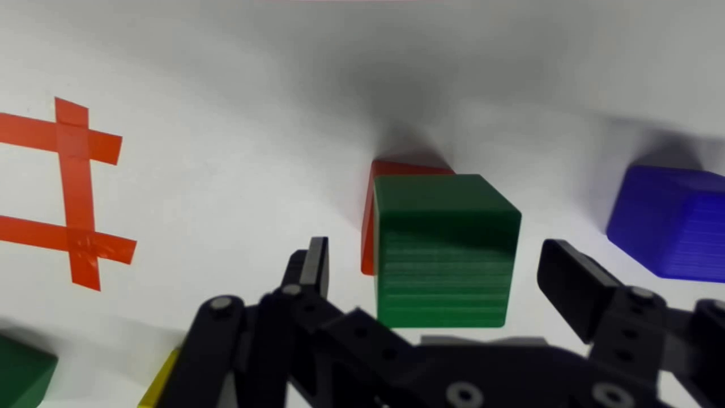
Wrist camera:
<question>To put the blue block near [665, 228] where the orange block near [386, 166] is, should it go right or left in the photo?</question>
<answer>Left.</answer>
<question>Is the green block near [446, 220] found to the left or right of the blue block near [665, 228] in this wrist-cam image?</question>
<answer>Left.</answer>
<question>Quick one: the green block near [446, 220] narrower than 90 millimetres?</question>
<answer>Yes.</answer>
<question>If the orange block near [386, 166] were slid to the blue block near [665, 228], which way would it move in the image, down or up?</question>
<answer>Down.</answer>
